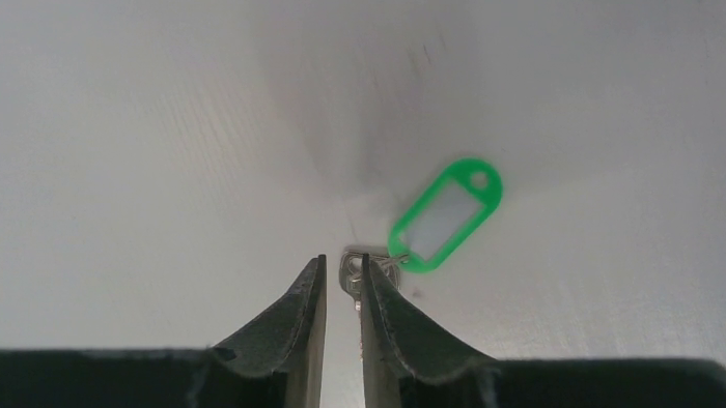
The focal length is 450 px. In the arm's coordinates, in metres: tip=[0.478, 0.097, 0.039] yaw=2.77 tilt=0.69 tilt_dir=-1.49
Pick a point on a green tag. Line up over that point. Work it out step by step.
Green tag: at (457, 203)
Going straight down, the gripper lands at: (365, 245)
Offset right in the image ≈ 0.033 m
Offset up in the image ≈ 0.019 m
Image right, in the arm's axes = (cos(yaw), sin(yaw)) = (cos(2.77), sin(2.77)) = (-0.932, 0.363)
Image up, in the arm's axes = (-sin(yaw), cos(yaw)) = (-0.363, -0.932)
Move = offset right × image right + offset up × image up = 0.033 × (-0.932, 0.363) + 0.019 × (-0.363, -0.932) = (-0.038, -0.006) m
Goal = tip + move = (0.478, 0.097) + (-0.038, -0.006) = (0.440, 0.091) m
Length of the move = √((-0.038)² + (-0.006)²) = 0.038 m
Lined up before moving (within 0.02 m)? 0.038 ≥ 0.02, so no
